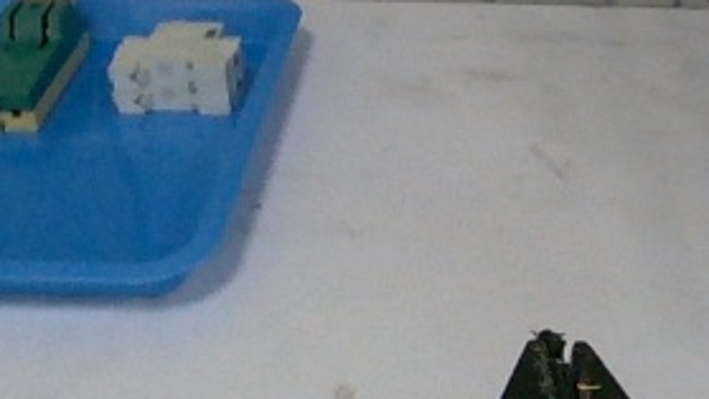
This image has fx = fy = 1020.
A gripper closing on the white blocky component at (184,67) needs an opening of about eight centimetres.
